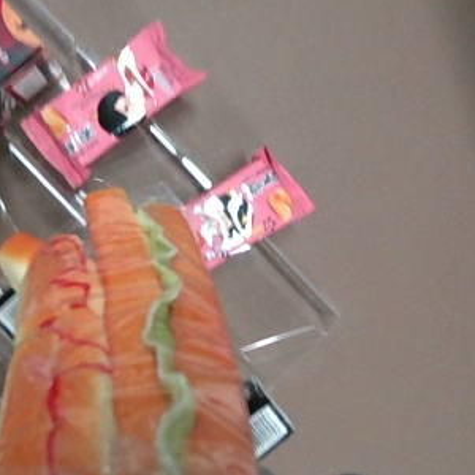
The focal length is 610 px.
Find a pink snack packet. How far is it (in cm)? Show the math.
Pixel: (86, 121)
Edges: (45, 157), (170, 50)
Size in the image = √((170 − 45)² + (157 − 50)²) = 165 px
Actual size ≈ 11.3 cm
Depth = focal length × actual size ÷ size in the image = 610 × 11.3 ÷ 165 = 41.8 cm
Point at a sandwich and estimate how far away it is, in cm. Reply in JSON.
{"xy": [121, 469], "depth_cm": 9.0}
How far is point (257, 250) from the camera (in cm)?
48.8
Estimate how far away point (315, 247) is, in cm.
49.3
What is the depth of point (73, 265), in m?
0.126
